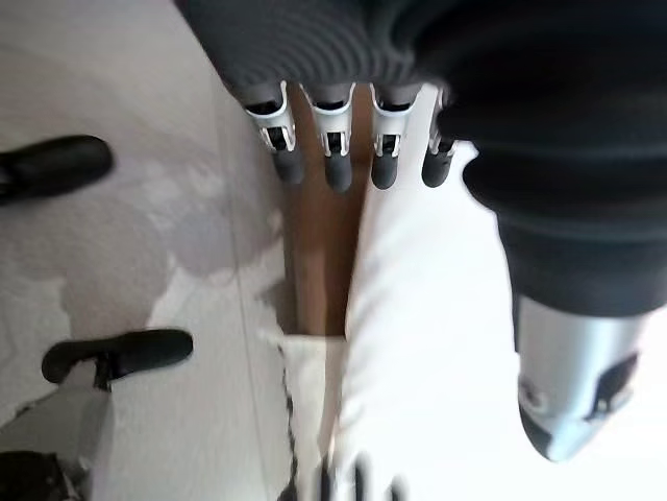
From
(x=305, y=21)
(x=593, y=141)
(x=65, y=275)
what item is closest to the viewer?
(x=593, y=141)

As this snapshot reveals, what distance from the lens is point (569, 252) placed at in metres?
0.07

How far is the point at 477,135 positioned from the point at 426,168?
11.5cm

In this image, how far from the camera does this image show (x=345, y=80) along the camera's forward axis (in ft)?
0.30

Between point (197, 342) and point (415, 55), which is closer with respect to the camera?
point (415, 55)

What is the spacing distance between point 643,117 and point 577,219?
2.0cm

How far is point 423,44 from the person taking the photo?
7.2 cm

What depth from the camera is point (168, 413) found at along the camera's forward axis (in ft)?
1.91

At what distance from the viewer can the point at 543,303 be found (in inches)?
3.52

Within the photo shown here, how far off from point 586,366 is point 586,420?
0.079ft

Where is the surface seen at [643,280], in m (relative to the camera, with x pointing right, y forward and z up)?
(0.067, 0.072, -0.002)

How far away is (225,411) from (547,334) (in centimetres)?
64.0

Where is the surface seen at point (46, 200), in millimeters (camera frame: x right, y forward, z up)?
(-465, 515, 108)

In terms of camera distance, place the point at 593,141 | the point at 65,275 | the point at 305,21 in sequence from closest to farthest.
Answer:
the point at 593,141
the point at 305,21
the point at 65,275

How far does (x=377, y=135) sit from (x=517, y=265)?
10.7cm

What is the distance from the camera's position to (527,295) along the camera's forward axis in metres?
0.09

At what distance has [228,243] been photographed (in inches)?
24.64

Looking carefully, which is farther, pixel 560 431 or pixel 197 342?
pixel 197 342

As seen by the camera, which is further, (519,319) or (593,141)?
(519,319)

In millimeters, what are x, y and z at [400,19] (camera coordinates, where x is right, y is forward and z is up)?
(13, 71, 54)

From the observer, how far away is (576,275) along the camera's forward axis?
7.7 centimetres

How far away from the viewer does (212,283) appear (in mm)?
611

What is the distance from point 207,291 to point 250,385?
0.20 meters
